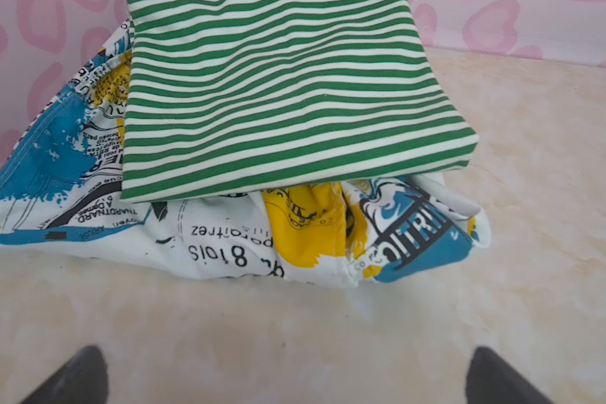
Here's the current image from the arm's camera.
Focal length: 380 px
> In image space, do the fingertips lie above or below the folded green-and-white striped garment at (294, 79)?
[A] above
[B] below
B
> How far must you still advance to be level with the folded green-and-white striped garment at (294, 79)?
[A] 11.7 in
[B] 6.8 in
B
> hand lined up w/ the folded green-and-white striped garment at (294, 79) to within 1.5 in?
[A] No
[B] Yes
B
